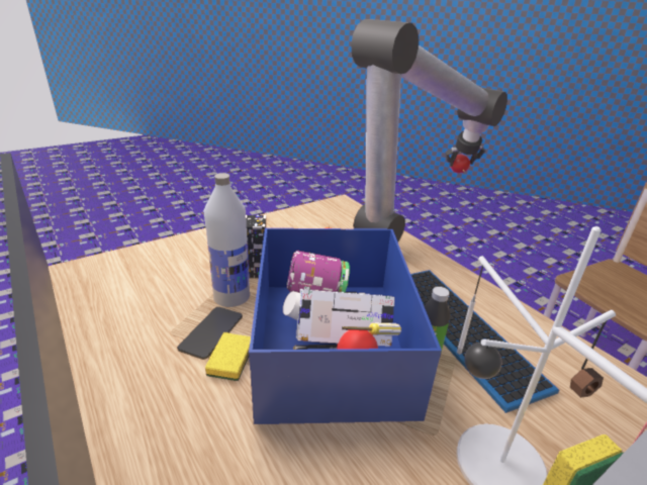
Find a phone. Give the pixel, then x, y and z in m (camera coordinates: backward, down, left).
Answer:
[209, 332], at (-0.920, 0.194, 0.244)

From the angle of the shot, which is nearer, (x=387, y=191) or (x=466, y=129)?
(x=387, y=191)

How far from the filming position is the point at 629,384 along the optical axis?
46.2 cm

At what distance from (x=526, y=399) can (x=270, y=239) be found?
0.619 metres

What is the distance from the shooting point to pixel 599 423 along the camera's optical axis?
30.36 inches

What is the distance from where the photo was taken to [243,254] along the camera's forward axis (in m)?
0.962

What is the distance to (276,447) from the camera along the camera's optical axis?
70.6 centimetres

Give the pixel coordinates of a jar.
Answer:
(317,273)

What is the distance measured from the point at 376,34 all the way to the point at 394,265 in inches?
19.27

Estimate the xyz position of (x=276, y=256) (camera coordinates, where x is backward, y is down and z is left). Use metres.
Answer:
(-1.034, 0.033, 0.113)

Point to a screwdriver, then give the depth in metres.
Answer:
(378, 328), 0.741 metres

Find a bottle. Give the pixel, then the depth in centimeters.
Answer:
(226, 245), 92.6 centimeters

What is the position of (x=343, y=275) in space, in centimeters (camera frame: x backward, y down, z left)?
(-87.2, 6.7, -4.0)

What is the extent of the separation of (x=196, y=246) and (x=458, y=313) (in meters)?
0.741

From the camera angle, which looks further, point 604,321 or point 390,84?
point 390,84

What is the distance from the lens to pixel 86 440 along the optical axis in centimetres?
70.1

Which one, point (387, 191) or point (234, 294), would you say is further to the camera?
point (387, 191)

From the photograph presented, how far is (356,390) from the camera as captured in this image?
27.97 inches

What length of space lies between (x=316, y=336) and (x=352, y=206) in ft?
2.605

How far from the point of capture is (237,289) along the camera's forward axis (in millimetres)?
992

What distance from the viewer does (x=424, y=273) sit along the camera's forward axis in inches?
44.83
